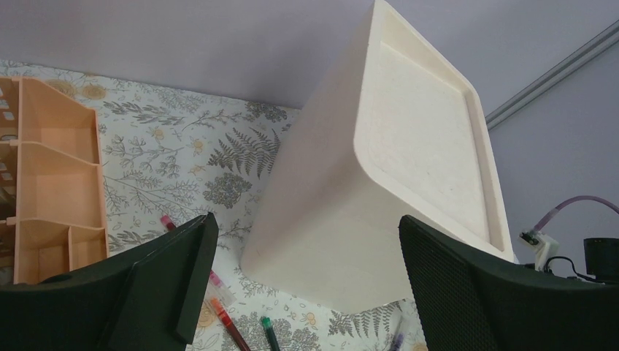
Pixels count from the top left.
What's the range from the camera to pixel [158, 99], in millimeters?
Approximately 490 mm.
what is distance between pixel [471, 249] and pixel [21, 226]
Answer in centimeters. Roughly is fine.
Approximately 34 cm.
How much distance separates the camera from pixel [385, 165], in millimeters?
Approximately 276 mm.
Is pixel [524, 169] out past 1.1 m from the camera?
No.
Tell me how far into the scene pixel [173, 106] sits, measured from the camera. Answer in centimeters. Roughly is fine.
Approximately 50 cm.
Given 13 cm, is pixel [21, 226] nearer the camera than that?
No.
